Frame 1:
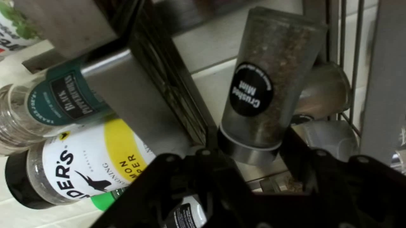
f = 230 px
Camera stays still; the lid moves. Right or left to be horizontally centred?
right
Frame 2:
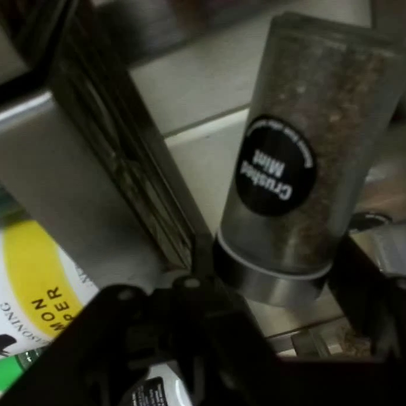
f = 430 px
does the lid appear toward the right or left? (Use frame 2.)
left
